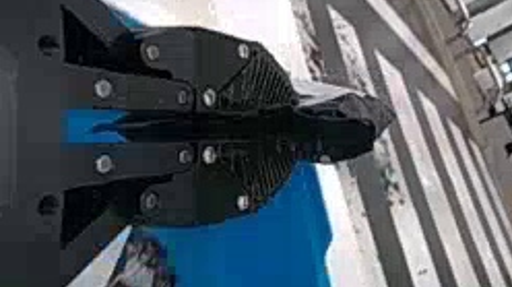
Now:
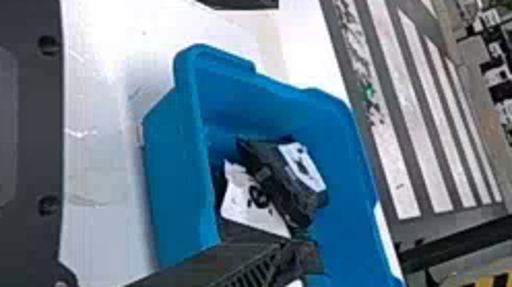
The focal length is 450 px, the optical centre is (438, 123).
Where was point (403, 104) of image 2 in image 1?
[425, 184]
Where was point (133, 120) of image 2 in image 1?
out of view
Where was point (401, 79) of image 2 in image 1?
[423, 159]
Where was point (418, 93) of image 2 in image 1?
[441, 175]
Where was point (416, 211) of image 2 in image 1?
out of view
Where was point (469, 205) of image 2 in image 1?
out of view
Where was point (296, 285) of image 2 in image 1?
out of view
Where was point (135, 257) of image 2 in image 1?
out of view
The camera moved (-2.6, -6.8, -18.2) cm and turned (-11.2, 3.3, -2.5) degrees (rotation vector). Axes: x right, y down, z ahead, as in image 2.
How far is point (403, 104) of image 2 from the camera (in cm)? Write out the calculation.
Same point in image 1: (425, 184)
Lens distortion: small
With the camera's turn undone = (425, 184) rotated by (11.2, -3.3, 2.5) degrees = (398, 95)
Shift in y = 95 − 104 = -9 px, too small to triangulate
Depth ≈ 369.7 cm
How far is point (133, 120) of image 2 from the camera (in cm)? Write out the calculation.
Same point in image 1: out of view, so can't triangulate
Depth ≈ 32.5 cm
